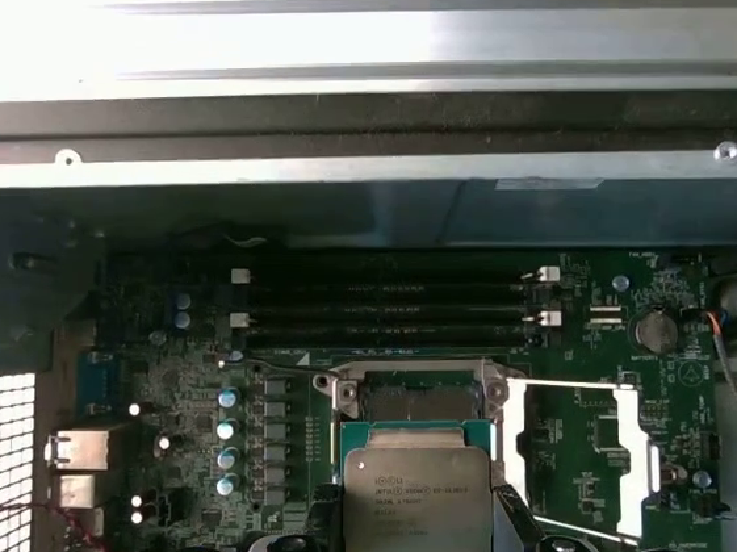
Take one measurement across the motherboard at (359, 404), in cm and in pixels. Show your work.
True size ≈ 31.0 cm
Opposite edges: (79, 401), (714, 410)
Size in pixels = √((714 - 79)² + (410 - 401)²) = 635 px
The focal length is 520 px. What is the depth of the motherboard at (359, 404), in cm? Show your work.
Depth = focal length × true size / size in pixels = 520 × 31.0 / 635 = 25.4 cm
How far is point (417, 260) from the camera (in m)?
0.260
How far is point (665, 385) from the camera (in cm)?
25.5
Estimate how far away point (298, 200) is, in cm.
19.0
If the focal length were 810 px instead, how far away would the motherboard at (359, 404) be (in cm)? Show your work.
Depth = focal length × true size / size in pixels = 810 × 31.0 / 635 = 39.5 cm
